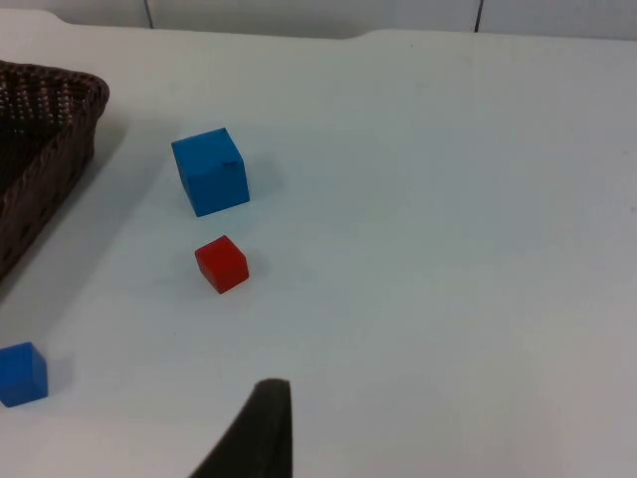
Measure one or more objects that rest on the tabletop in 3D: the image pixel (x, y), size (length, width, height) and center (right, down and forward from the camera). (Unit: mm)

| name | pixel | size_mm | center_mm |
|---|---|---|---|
| red cube | [220, 261] | [32, 30, 27] | [-75, 23, 475] |
| blue cube | [211, 168] | [52, 46, 52] | [-94, -54, 529] |

